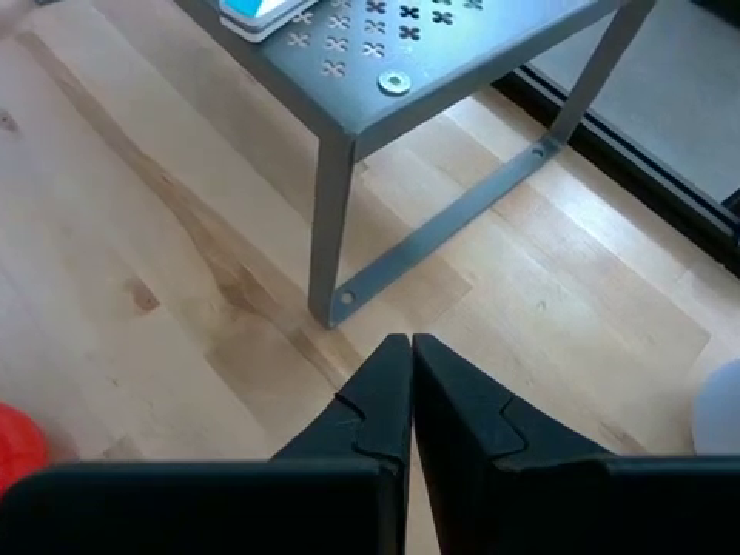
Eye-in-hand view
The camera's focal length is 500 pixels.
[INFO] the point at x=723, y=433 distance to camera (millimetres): 223
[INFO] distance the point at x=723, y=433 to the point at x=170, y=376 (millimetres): 253
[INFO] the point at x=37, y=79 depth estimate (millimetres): 307
